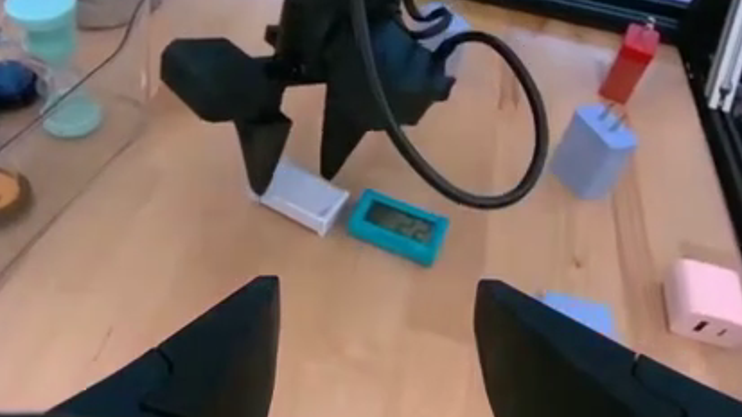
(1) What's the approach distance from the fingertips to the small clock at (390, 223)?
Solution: About 10.6 in.
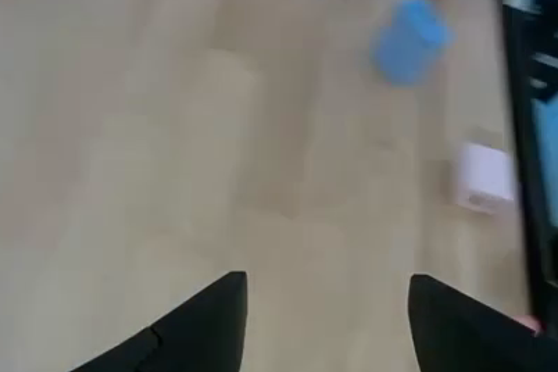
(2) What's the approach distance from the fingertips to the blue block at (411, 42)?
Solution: About 11.1 in.
